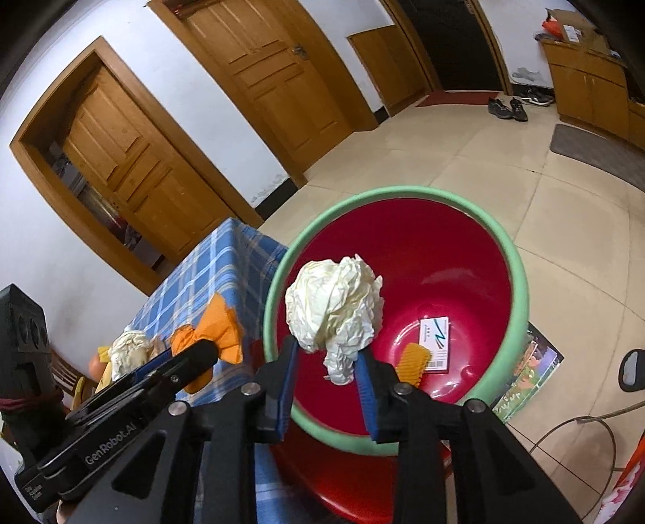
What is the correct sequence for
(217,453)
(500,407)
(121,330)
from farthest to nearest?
(121,330)
(500,407)
(217,453)

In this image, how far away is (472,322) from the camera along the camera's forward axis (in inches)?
12.69

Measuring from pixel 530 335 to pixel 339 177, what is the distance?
1.512 metres

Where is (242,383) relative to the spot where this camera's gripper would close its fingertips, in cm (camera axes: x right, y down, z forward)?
(-6.6, 4.6, 4.9)

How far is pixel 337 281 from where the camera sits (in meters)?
0.103

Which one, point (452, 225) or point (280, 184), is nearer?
point (452, 225)

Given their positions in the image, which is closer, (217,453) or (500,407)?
(217,453)

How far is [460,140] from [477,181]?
47.3cm

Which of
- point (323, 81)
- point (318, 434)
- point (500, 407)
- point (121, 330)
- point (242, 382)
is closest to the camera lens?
point (318, 434)

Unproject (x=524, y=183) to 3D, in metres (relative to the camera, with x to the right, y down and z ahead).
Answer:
(0.863, -0.414, 0.738)

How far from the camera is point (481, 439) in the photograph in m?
0.050

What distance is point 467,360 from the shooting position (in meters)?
0.311

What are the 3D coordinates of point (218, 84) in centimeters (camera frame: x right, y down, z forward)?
(-67.2, -125.4, 110.7)

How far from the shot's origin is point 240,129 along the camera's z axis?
4.394 feet

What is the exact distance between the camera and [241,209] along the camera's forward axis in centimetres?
158.4

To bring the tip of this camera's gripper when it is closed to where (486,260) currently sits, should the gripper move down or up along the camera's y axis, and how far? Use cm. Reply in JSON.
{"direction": "up", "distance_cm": 5.5}

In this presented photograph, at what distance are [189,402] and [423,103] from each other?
8.542 feet

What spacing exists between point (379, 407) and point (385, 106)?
2428mm

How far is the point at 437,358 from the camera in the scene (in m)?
0.332

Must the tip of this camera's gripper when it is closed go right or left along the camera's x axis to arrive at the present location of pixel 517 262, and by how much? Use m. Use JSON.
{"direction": "right", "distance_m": 0.128}

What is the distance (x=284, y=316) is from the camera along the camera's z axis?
0.868ft

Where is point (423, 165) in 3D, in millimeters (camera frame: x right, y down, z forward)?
(549, -625, 1167)

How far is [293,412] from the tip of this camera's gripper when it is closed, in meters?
0.087

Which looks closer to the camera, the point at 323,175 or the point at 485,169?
the point at 485,169

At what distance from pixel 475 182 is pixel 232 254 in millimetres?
1076

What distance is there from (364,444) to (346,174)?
162.5 cm

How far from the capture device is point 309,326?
0.104 metres
